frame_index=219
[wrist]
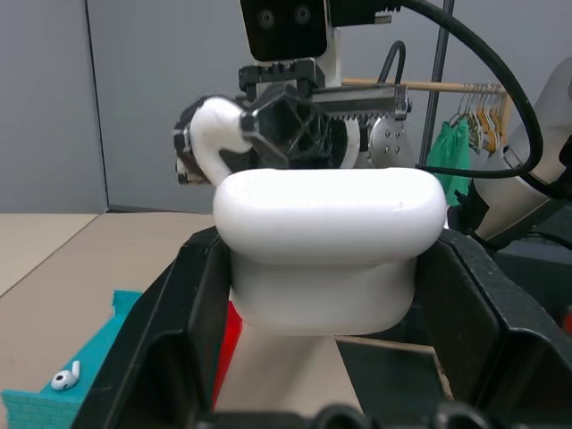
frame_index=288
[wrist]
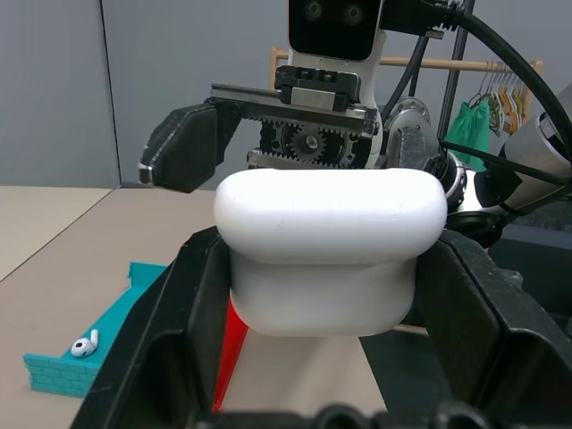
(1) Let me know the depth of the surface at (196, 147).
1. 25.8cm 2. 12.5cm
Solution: 2.
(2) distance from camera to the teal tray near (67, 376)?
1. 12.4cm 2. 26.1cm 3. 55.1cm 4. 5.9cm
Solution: 2.
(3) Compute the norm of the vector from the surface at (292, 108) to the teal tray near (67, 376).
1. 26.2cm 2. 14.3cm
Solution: 1.
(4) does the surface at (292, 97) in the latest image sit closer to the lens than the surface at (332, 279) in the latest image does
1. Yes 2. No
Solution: 2.
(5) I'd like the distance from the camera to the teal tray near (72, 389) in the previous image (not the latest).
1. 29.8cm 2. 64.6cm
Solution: 1.
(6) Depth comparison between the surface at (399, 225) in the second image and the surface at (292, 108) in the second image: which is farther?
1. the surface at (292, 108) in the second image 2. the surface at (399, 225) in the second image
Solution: 1.
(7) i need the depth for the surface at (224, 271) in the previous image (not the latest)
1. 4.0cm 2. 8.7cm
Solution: 2.
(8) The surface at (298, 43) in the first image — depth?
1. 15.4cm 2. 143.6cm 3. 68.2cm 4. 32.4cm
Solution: 1.
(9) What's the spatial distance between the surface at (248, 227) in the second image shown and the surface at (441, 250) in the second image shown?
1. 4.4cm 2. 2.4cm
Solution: 1.
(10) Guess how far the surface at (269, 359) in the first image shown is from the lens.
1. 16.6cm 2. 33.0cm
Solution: 2.
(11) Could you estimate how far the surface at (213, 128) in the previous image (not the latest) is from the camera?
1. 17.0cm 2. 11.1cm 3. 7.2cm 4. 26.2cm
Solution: 2.
